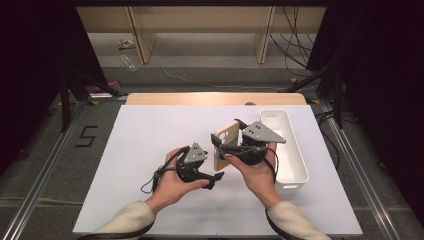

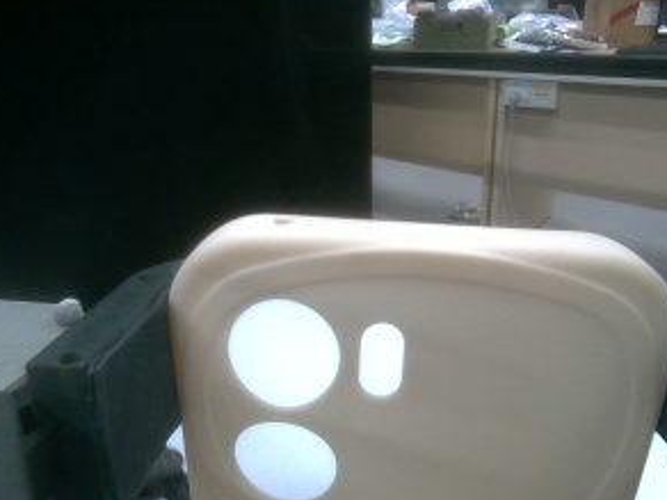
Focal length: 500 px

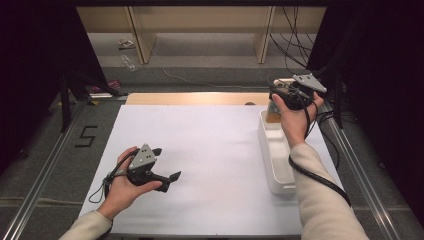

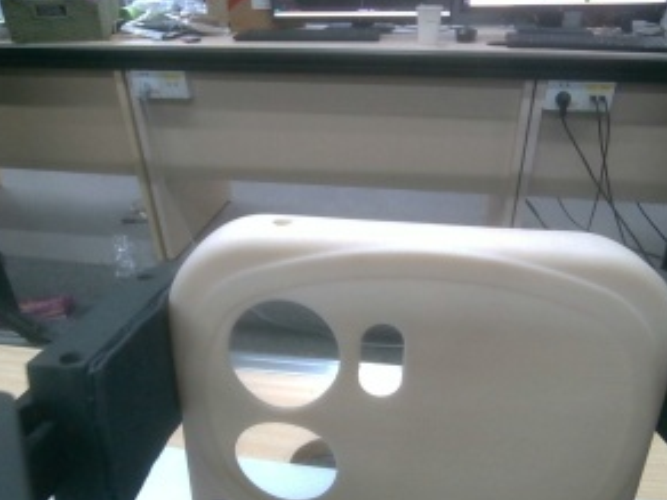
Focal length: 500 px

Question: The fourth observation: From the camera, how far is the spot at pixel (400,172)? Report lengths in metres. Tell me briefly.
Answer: The depth of the spot at pixel (400,172) is 1.54 m.

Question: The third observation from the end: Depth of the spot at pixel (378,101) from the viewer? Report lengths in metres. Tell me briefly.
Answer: The depth of the spot at pixel (378,101) is 1.98 m.

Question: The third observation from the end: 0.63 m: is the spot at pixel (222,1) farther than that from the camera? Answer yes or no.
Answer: Yes.

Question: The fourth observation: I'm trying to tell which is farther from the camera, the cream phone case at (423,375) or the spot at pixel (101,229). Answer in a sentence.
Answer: Seen from the camera, of the cream phone case at (423,375) and the spot at pixel (101,229) the further one is the spot at pixel (101,229).

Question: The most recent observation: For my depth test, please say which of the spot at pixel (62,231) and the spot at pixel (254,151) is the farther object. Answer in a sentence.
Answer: Comparing the spot at pixel (254,151) and the spot at pixel (62,231), the more distant object is the spot at pixel (62,231).

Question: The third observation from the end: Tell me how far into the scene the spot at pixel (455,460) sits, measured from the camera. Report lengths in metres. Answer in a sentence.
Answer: The distance between the lens and the spot at pixel (455,460) is 0.08 m.

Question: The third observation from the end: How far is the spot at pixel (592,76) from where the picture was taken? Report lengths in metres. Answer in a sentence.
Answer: The spot at pixel (592,76) has a depth from the camera of 0.96 m.

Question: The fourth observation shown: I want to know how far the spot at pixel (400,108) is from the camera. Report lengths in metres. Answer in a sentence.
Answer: Seen from the camera, the spot at pixel (400,108) lies at a depth of 1.43 m.

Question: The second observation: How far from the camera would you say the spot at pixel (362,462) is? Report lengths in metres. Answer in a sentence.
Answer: The estimated depth of the spot at pixel (362,462) from the camera is 0.08 m.

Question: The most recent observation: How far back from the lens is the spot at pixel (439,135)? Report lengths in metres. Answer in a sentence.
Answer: Relative to the camera, the spot at pixel (439,135) sits at a depth of 1.45 m.

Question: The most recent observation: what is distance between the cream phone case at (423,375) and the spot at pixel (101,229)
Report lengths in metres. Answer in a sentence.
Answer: The actual distance between the cream phone case at (423,375) and the spot at pixel (101,229) is close to 2.25 m.

